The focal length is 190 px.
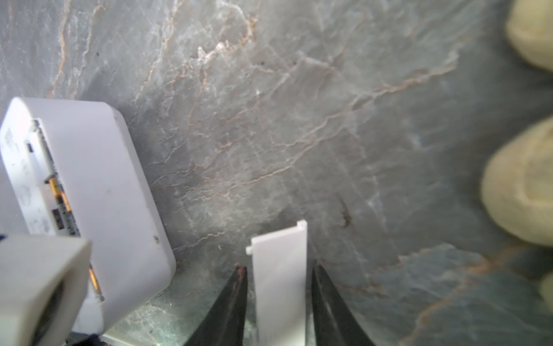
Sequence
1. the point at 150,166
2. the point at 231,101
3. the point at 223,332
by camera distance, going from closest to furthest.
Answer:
the point at 223,332
the point at 231,101
the point at 150,166

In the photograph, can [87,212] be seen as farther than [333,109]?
Yes

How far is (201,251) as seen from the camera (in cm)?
13.2

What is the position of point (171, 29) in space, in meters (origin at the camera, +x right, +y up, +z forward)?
(-0.062, 0.075, 0.113)

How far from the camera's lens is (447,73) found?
0.213 ft

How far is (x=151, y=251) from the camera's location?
0.431 feet

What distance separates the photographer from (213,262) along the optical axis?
129 millimetres

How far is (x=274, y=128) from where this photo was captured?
0.095 metres

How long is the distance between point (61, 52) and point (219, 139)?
18.8 centimetres

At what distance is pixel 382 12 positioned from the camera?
70 millimetres

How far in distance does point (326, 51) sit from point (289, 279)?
0.312 feet

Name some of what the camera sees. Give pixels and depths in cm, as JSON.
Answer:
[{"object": "thin flat white plastic strip", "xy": [279, 285], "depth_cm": 9.1}, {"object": "alarm", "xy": [90, 186], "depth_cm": 11.3}, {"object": "gold-and-black battery", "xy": [59, 195], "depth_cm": 10.5}]

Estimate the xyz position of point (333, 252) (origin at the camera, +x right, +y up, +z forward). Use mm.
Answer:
(26, -37, 92)

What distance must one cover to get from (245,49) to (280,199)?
0.071 meters

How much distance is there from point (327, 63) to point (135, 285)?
15.7 centimetres

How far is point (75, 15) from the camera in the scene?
0.503 ft

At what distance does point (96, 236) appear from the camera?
0.359 feet

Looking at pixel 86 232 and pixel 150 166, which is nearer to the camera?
pixel 86 232
